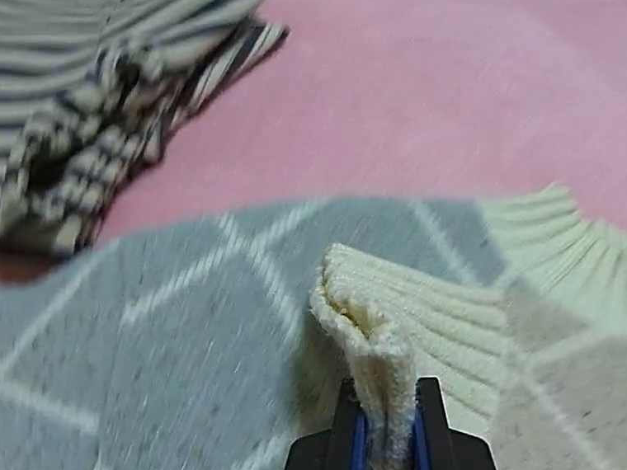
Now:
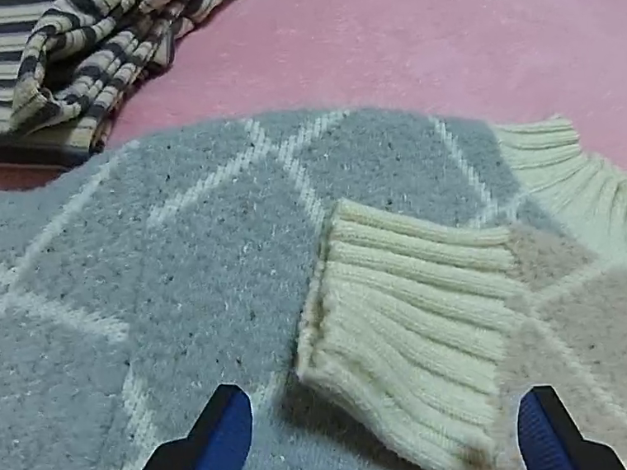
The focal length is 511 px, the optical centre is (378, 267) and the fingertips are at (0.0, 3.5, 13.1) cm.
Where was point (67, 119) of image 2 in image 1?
[51, 223]
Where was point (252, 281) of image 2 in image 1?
[217, 377]
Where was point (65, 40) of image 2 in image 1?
[49, 146]
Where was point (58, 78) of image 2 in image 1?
[48, 178]
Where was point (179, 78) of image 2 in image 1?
[166, 174]
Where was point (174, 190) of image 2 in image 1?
[146, 291]
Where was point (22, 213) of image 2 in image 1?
[13, 308]
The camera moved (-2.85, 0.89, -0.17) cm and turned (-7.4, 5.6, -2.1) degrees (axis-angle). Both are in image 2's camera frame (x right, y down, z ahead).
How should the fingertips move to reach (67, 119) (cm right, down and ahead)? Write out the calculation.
Match in image 1: (51, 223)
Lens distortion: too large to triangulate
Depth ≈ 14.6 cm
Right of the camera ≈ -10.7 cm
Down from the camera ≈ -5.1 cm
From the fingertips = (right, down, depth) - fingertips = (-10.7, -5.1, 14.6) - (0.0, 3.5, 13.1) = (-10.7, -8.6, 1.5) cm
Between the fingers? no
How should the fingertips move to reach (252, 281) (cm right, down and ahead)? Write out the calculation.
Match in image 1: (217, 377)
Lens distortion: too large to triangulate
Depth ≈ 15.1 cm
Right of the camera = (x - centre x) · depth / focal length = (252 - 378) · 15.1 / 511 = -3.7 cm
Down from the camera = (y - centre y) · depth / focal length = (281 - 267) · 15.1 / 511 = 0.4 cm
From the fingertips = (right, down, depth) - fingertips = (-3.7, 0.4, 15.1) - (0.0, 3.5, 13.1) = (-3.7, -3.1, 2.0) cm
Between the fingers? no
